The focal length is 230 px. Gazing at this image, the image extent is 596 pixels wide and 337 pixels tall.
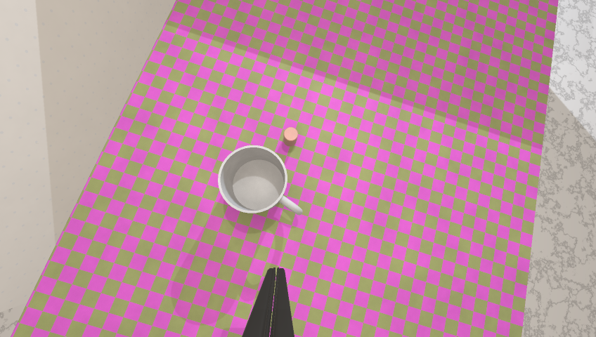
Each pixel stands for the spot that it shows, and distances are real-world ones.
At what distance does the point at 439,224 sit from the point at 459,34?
380mm

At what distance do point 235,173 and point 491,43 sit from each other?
56.2 centimetres

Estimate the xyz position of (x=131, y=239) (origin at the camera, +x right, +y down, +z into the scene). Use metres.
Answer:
(-0.253, 0.108, 0.348)

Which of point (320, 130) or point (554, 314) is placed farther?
point (554, 314)

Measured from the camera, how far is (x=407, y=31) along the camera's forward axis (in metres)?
0.451

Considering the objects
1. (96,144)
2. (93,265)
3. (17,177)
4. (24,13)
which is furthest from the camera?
(96,144)

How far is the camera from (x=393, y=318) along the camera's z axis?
1.179 ft

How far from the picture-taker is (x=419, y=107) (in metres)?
0.425

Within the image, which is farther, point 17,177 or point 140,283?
point 17,177

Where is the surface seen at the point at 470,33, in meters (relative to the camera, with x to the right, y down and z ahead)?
(0.347, -0.272, 0.462)

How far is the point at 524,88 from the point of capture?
0.450 m

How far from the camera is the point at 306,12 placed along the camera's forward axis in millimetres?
439

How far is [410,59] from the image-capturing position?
440 mm

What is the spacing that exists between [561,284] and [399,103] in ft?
4.965

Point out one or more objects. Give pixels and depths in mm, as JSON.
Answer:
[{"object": "mug", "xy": [254, 180], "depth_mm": 374}, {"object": "cylinder", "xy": [290, 136], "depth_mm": 359}]

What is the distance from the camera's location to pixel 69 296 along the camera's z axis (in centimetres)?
32.9

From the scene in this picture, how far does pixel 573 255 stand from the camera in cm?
117.7

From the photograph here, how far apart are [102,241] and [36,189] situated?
0.353 metres
